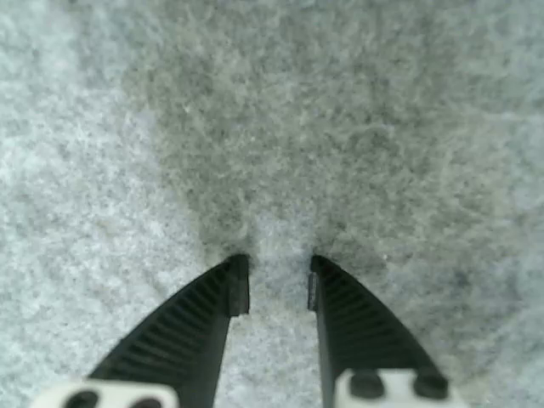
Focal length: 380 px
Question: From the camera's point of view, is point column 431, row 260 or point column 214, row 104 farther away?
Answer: point column 431, row 260

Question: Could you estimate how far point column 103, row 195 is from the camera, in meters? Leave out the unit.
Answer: 0.107

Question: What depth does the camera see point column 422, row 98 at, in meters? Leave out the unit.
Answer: 0.097

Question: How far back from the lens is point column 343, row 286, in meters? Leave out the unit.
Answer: 0.108

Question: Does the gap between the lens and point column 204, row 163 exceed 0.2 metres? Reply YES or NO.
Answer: NO.

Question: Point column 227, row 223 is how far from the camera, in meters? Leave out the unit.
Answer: 0.113

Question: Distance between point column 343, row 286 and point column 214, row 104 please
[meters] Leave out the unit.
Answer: 0.060

